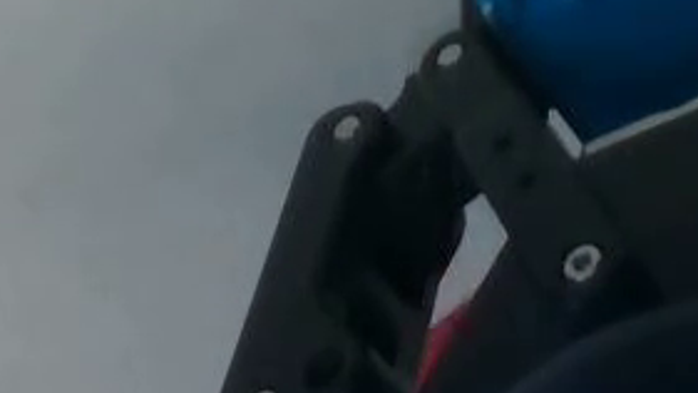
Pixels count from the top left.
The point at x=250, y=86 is 0 cm above the tabletop.
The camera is 29 cm above the tabletop.
